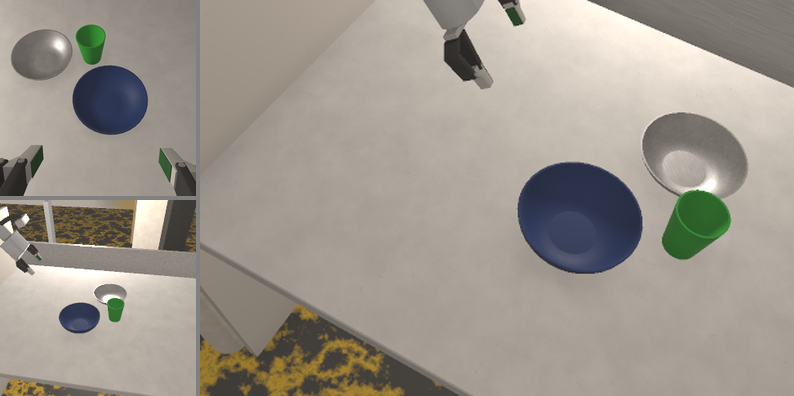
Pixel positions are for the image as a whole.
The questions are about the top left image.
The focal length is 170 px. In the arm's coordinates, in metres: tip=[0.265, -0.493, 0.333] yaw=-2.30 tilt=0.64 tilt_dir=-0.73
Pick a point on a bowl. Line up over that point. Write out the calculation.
Bowl: pixel (110, 99)
Going straight down, the gripper lands at: (100, 165)
Gap right in the picture ≈ 0.024 m
Gap up in the picture ≈ 0.166 m
Picture right, in the arm's axes = (cos(yaw), sin(yaw)) = (cos(-2.30), sin(-2.30)) = (-0.666, -0.746)
Picture up, in the arm's axes = (-sin(yaw), cos(yaw)) = (0.746, -0.666)
Move = gap right * picture right + gap up * picture up = 0.024 * (-0.666, -0.746) + 0.166 * (0.746, -0.666) = (0.108, -0.128) m
Goal = tip + move = (0.265, -0.493) + (0.108, -0.128) = (0.373, -0.621) m
Distance to move = sqrt(0.108^2 + (-0.128)^2) = 0.167 m
Lined up to begin with (within 0.02 m)? 0.167 >= 0.02, so no
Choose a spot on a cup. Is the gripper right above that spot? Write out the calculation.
Cup: pixel (91, 40)
Going straight down, the gripper lands at: (100, 165)
Gap right in the picture ≈ -0.031 m
Gap up in the picture ≈ 0.341 m
Picture right, in the arm's axes = (cos(yaw), sin(yaw)) = (cos(-2.30), sin(-2.30)) = (-0.666, -0.746)
Picture up, in the arm's axes = (-sin(yaw), cos(yaw)) = (0.746, -0.666)
Move = gap right * picture right + gap up * picture up = -0.031 * (-0.666, -0.746) + 0.341 * (0.746, -0.666) = (0.275, -0.204) m
Goal = tip + move = (0.265, -0.493) + (0.275, -0.204) = (0.540, -0.697) m
Distance to move = sqrt(0.275^2 + (-0.204)^2) = 0.342 m
Lined up (within 0.02 m)? 0.342 >= 0.02, so no
